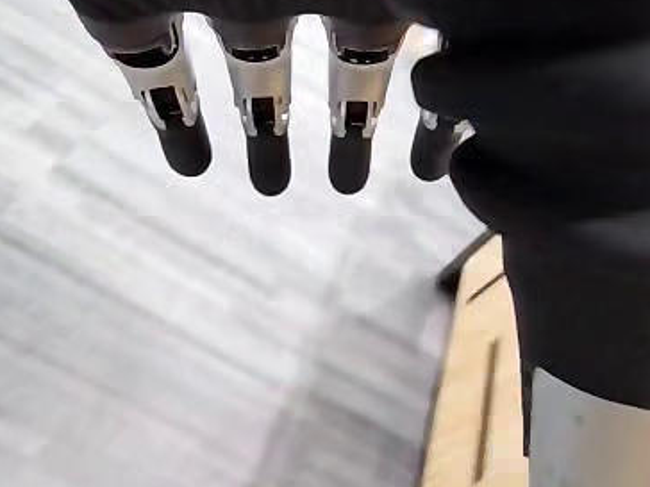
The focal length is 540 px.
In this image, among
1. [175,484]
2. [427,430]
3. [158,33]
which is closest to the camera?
[158,33]

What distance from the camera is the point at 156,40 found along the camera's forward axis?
118mm

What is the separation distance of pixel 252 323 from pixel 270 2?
2.305 feet

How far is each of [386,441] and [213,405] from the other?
25.2cm

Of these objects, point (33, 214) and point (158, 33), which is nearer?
point (158, 33)

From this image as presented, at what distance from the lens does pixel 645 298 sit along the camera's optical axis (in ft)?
0.202

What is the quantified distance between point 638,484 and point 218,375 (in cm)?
65.8

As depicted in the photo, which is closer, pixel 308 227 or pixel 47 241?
pixel 47 241

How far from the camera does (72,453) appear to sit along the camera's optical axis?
56.3 cm

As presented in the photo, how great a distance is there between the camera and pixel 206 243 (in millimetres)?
823

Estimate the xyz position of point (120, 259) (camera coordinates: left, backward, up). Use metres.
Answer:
(0.280, -0.741, -0.024)

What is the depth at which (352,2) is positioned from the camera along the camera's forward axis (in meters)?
0.087

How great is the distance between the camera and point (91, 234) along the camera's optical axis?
0.747 meters

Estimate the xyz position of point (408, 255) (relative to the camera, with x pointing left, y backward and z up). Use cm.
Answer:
(-15.3, -99.6, -2.5)

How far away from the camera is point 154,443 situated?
60.4cm

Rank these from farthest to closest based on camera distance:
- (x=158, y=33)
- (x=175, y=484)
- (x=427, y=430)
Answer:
(x=427, y=430) → (x=175, y=484) → (x=158, y=33)

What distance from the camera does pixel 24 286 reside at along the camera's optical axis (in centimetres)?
66.0

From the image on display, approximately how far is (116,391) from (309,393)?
0.833 ft

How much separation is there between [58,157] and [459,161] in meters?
0.844

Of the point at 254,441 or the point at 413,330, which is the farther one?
the point at 413,330

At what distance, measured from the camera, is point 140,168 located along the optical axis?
0.858 metres

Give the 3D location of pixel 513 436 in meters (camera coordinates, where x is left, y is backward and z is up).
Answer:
(-0.232, -0.637, -0.237)

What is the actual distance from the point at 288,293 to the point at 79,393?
0.333 meters
